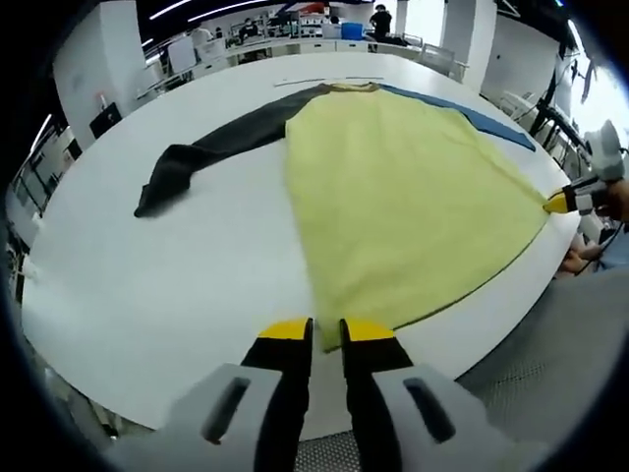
**Estimate the distance from the camera to the spot at column 300, row 64.
(A) 2.062m
(B) 0.552m
(C) 1.067m**
(B)

**Is it the case that the garment located at column 394, row 198 is closer to the camera than the white counter located at column 177, row 285?
(A) No
(B) Yes**
(A)

**Measure how far the garment located at column 394, row 198 and the white counter located at column 177, row 285 are from each other.
(A) 0.342m
(B) 0.129m
(C) 0.210m**
(C)

**nearer the camera? the spot at column 273, row 152 or the spot at column 402, row 209
(A) the spot at column 273, row 152
(B) the spot at column 402, row 209**
(B)

**So how far away from us is the spot at column 208, row 324 in this picture?
(A) 0.125m
(B) 0.077m**
(A)

**The spot at column 300, row 64 and the spot at column 277, row 112: distance?
(A) 0.752m
(B) 0.483m
(C) 0.310m
(D) 1.172m**
(B)

**Which object has the greater depth, the spot at column 407, row 255 or the spot at column 277, row 112?
(A) the spot at column 407, row 255
(B) the spot at column 277, row 112**
(B)

